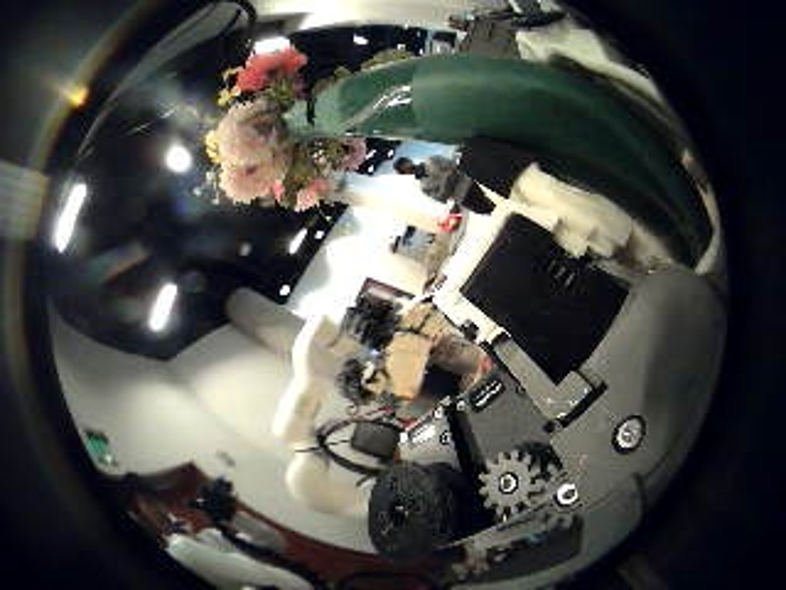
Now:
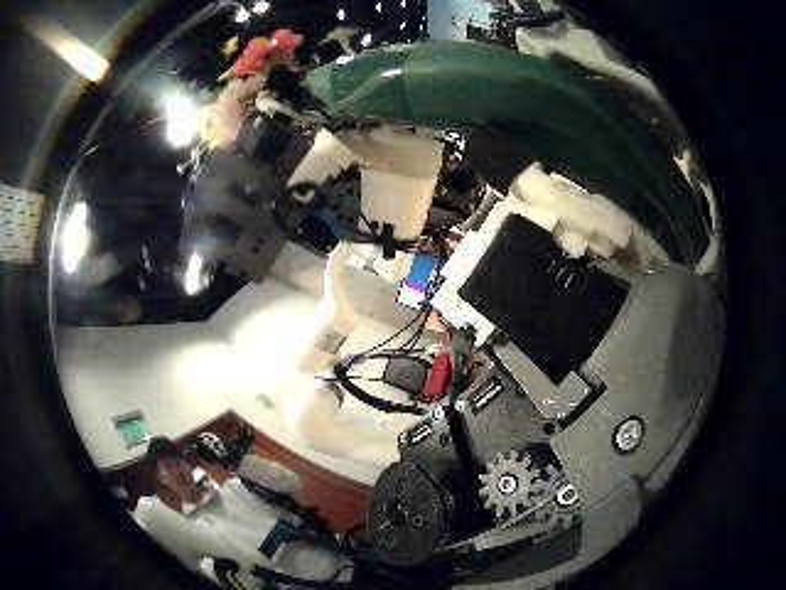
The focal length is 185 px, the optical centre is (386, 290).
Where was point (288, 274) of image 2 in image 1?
[253, 327]
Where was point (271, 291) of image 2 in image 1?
[235, 343]
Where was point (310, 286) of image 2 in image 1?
[275, 345]
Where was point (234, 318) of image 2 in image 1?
[196, 366]
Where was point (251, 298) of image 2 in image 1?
[214, 348]
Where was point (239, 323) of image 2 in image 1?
[201, 372]
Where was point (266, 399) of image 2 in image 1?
[228, 457]
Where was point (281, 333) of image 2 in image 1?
[243, 390]
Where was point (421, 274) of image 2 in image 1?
hidden
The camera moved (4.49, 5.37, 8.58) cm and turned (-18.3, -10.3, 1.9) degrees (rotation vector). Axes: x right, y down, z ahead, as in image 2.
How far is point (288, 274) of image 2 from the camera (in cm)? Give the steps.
In image 1: (253, 327)
Lens distortion: too large to triangulate
Depth by eye ≈ 266.8 cm
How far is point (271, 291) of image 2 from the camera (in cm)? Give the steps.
In image 1: (235, 343)
Lens distortion: too large to triangulate
Depth by eye ≈ 270.5 cm
